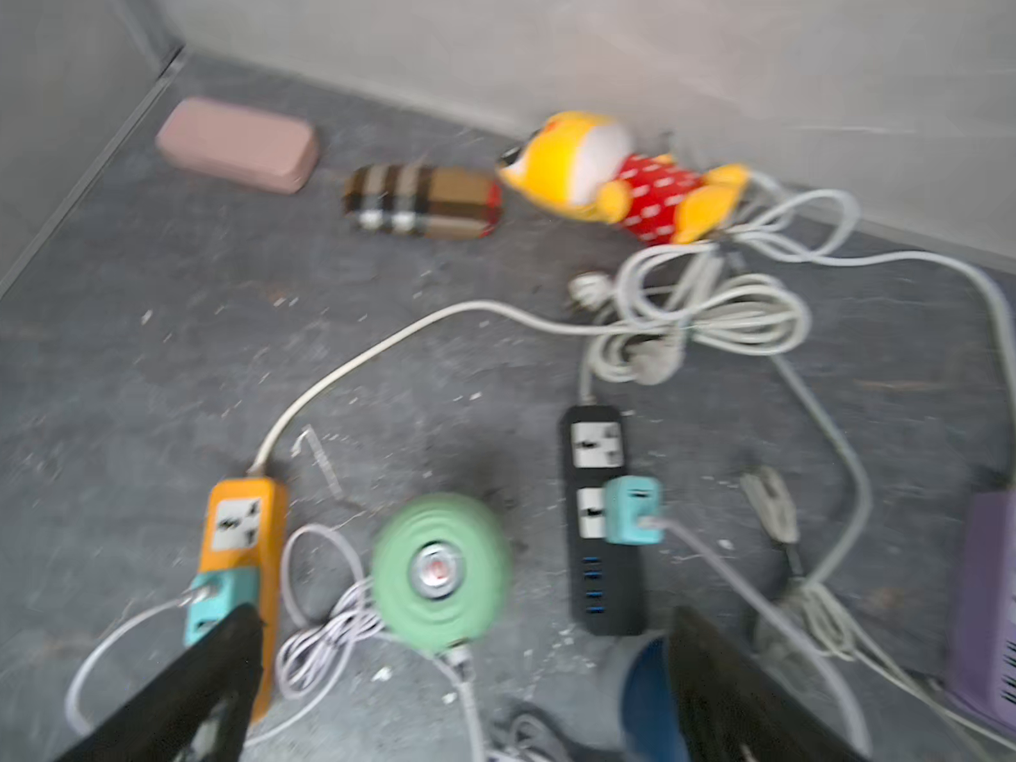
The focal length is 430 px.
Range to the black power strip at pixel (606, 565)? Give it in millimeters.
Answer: About 318 mm.
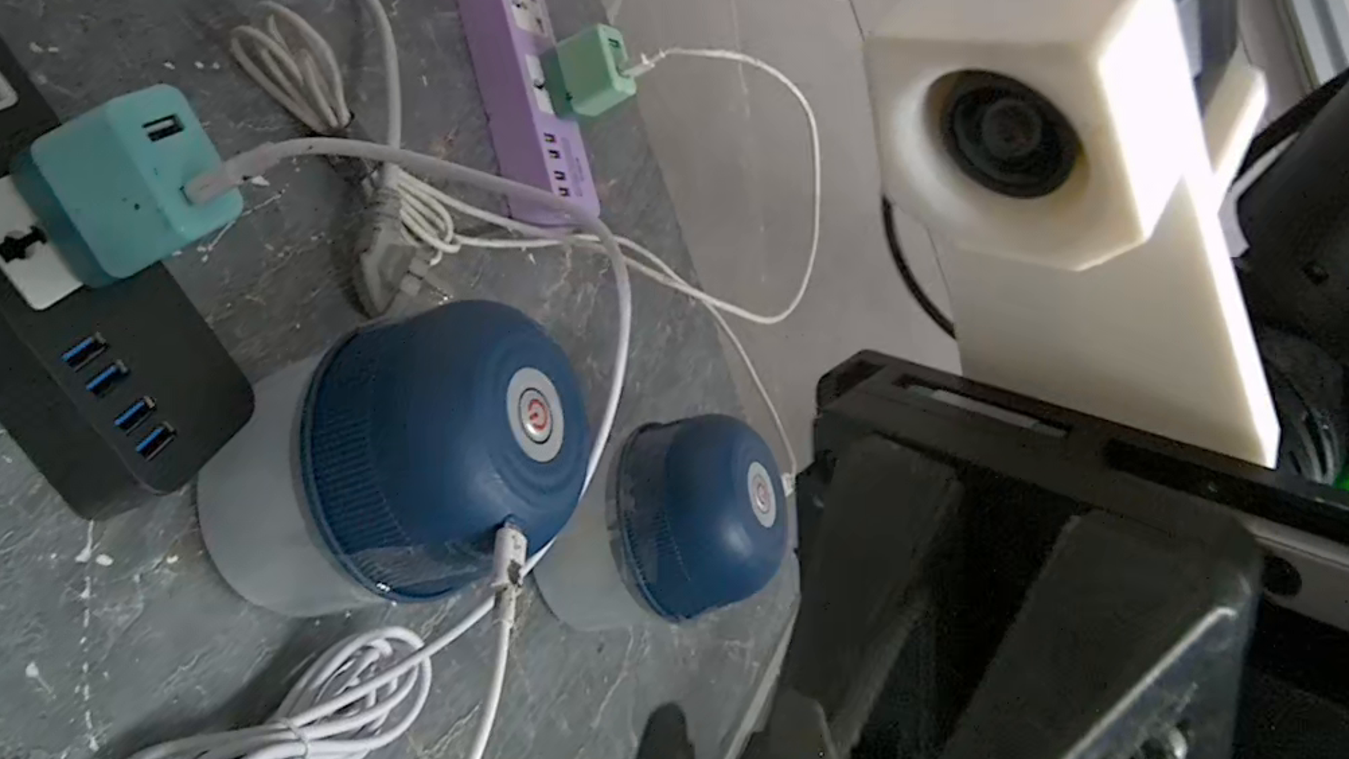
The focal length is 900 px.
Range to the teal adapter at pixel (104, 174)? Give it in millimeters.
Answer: About 243 mm.
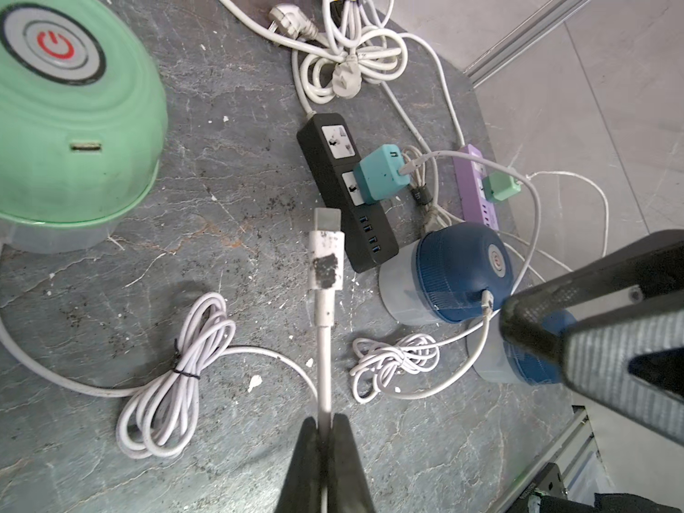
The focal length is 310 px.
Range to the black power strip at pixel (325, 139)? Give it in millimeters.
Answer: About 311 mm.
